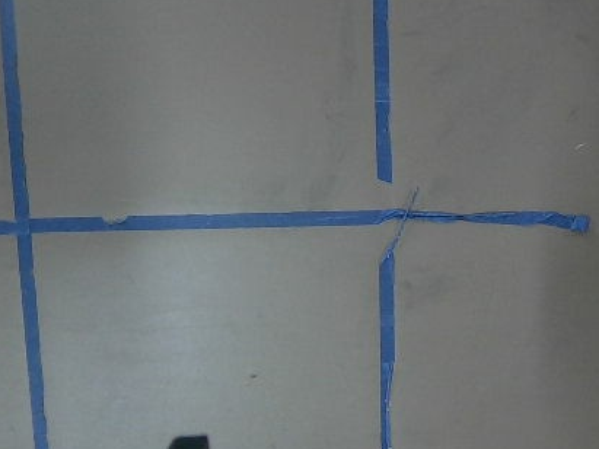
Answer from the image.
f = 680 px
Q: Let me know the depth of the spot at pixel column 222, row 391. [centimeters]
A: ~47.9 cm
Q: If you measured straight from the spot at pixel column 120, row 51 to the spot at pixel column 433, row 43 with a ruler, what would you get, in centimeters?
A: ~20.4 cm
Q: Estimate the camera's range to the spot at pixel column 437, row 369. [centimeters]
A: ~46.3 cm
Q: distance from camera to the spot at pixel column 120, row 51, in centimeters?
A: ~45.0 cm
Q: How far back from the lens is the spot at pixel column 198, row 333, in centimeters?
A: ~47.5 cm
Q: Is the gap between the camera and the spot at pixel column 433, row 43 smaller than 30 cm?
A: Nope
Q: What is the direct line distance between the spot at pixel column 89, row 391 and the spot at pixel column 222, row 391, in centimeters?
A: ~9.2 cm
